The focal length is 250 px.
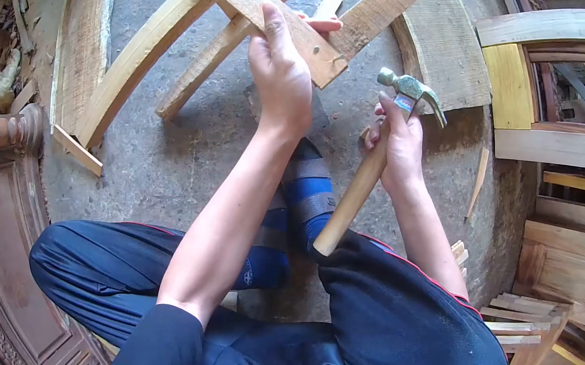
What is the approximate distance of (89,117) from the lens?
0.239 metres

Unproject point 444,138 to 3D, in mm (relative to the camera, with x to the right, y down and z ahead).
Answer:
(407, -115, 564)

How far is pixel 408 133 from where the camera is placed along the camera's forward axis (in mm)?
296

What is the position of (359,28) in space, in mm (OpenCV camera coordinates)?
(74, -165, 223)

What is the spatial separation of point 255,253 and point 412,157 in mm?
315

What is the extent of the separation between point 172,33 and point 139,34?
4.6cm

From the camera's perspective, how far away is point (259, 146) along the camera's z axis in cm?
23.9

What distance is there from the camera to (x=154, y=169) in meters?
0.492

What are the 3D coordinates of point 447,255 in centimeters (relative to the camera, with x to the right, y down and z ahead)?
(21.2, 10.0, 27.8)

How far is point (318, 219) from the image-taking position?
45.4cm

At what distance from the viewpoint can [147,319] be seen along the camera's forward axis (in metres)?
0.207

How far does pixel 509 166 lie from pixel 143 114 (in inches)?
43.82

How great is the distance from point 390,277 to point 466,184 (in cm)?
56.2

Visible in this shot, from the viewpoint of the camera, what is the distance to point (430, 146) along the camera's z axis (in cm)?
55.8

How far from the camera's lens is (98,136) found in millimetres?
257

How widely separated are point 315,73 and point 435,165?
1.640 ft

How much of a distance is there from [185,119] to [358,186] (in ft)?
1.243

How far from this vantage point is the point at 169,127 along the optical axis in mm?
474
